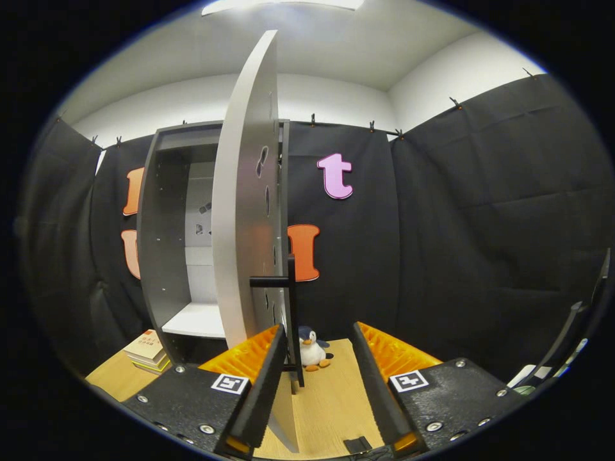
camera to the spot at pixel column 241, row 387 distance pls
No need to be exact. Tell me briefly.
Somewhere near 60 mm.

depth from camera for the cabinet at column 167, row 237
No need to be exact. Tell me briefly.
Maybe 540 mm.

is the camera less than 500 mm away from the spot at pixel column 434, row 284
no

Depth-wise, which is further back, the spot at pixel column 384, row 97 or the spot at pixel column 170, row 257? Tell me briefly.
My answer is the spot at pixel column 384, row 97.

